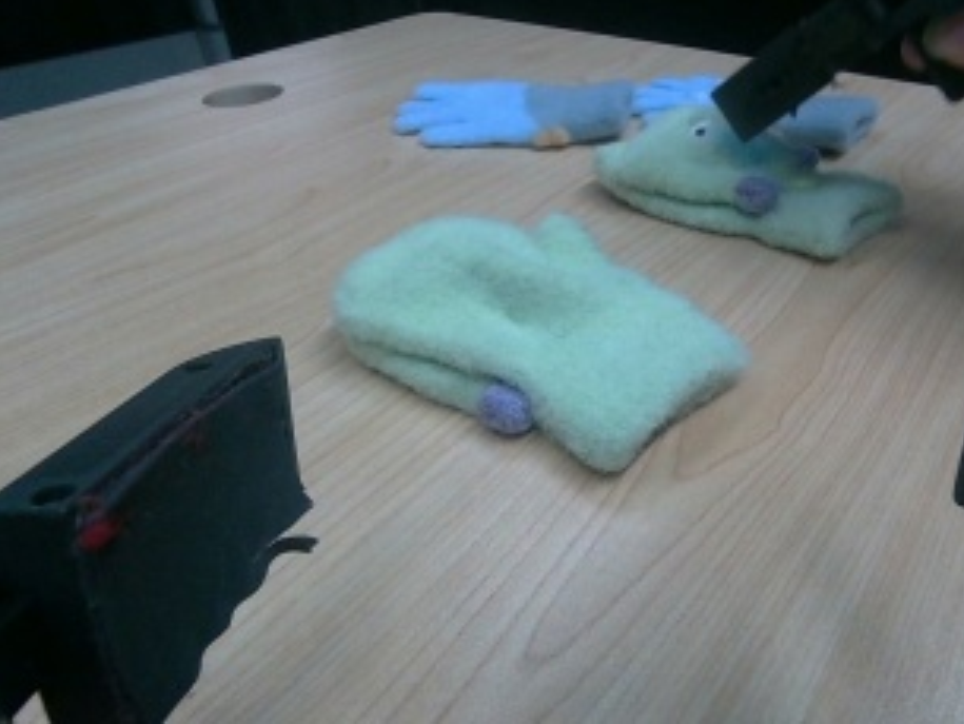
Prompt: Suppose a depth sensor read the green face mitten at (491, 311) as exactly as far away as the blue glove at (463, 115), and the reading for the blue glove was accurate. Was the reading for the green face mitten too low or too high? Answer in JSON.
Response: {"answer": "too high"}

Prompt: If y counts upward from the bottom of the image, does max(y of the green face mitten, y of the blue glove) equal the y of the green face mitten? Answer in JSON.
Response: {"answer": "no"}

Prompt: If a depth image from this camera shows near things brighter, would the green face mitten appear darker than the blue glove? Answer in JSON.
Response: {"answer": "no"}

